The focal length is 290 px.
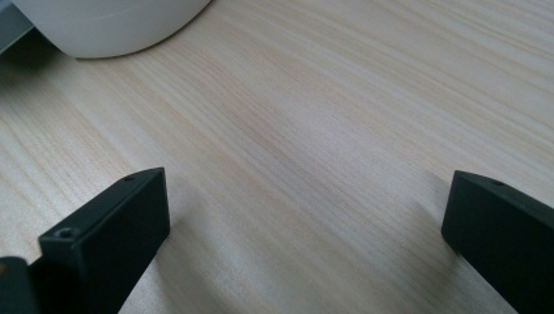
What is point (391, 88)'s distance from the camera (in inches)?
4.90

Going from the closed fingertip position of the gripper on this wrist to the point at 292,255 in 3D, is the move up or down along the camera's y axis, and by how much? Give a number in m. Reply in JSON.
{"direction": "down", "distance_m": 0.026}

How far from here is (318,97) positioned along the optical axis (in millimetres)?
123

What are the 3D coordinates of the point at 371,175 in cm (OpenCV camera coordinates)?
(3.6, 0.7, 10.6)

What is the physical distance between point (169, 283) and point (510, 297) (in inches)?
3.61

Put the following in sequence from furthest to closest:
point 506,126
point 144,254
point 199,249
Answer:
point 506,126 > point 199,249 > point 144,254

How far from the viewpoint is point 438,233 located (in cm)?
9.7

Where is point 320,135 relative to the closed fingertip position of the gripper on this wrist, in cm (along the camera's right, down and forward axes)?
(0.9, -1.5, 0.2)

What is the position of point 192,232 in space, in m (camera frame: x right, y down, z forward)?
(-0.029, 0.026, 0.098)

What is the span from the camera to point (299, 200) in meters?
0.10

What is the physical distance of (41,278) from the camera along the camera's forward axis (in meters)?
0.05

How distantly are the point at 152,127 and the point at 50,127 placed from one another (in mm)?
42

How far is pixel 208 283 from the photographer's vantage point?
91 millimetres

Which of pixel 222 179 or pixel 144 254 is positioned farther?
pixel 222 179

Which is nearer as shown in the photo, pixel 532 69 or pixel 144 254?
pixel 144 254

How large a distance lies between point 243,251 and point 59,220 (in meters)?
0.07

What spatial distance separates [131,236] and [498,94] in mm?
149

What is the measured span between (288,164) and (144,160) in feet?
0.18

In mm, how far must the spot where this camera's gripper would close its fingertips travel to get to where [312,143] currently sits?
13

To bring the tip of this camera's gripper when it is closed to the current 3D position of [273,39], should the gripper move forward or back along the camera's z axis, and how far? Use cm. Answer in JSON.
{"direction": "forward", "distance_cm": 2.6}

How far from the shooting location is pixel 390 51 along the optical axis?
0.441ft

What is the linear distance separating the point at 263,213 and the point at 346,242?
30mm

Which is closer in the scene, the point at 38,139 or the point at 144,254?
the point at 144,254

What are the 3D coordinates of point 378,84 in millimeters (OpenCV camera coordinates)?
(45, -32, 125)

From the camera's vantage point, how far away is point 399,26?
142 mm

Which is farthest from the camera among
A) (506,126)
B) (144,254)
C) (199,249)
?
(506,126)

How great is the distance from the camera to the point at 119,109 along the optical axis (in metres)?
0.12
